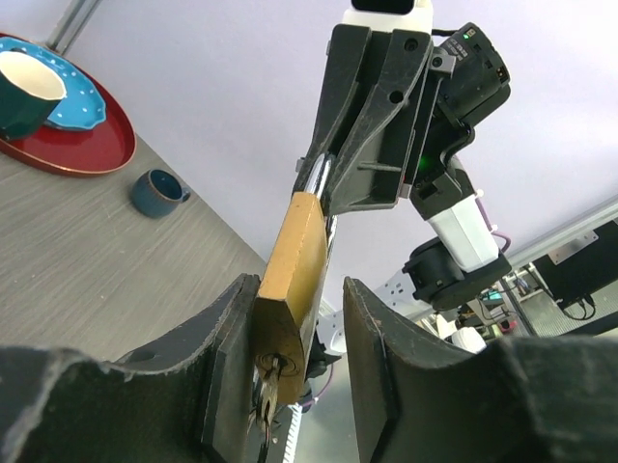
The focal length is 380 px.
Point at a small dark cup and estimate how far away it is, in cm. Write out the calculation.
Location: (154, 191)
Opposite edges: (140, 212), (175, 176)
Size in pixels = √((175 − 140)² + (212 − 176)²) = 50 px
Physical size ≈ 9.7 cm
Depth = focal length × physical size / size in pixels = 380 × 9.7 / 50 = 73.7 cm
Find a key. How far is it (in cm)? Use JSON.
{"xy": [264, 386], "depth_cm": 14.9}
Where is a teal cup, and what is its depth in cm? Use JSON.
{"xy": [27, 92], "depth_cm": 50.8}
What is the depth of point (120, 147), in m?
0.759
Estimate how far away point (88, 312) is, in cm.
52.4
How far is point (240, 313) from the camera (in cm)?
10.4
